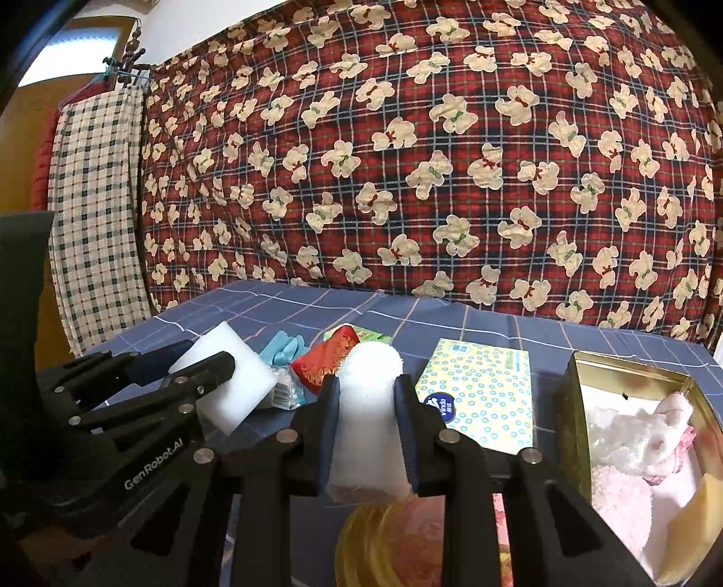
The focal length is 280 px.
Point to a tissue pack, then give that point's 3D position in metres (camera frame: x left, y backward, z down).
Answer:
(479, 398), at (-0.079, -0.173, 0.060)

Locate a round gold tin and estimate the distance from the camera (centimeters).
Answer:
(389, 542), 8.8 centimeters

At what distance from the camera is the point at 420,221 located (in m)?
0.436

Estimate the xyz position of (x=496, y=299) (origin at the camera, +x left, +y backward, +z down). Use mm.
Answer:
(-234, -455, -21)

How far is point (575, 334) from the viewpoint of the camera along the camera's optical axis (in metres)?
0.360

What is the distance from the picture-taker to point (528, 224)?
0.375m

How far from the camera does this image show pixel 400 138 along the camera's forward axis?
384mm

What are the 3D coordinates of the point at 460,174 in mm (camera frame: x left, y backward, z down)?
(-149, -379, -213)

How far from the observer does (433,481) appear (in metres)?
0.063

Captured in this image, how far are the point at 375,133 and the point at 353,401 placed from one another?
440 millimetres

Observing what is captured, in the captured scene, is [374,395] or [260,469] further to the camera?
[374,395]

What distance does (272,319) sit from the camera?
429mm

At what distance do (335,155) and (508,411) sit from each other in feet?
1.504

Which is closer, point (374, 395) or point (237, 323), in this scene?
point (374, 395)

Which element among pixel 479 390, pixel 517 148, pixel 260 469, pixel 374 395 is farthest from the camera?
pixel 517 148

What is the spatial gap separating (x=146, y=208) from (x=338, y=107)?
0.763 m

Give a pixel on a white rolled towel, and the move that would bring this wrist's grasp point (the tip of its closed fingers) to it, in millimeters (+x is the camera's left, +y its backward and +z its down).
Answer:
(368, 434), offset (0, 28, 11)

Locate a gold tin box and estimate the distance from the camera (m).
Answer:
[572,407], 0.170 m

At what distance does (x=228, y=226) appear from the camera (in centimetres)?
61.9

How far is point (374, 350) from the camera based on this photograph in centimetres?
13.9

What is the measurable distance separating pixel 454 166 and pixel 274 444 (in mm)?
437
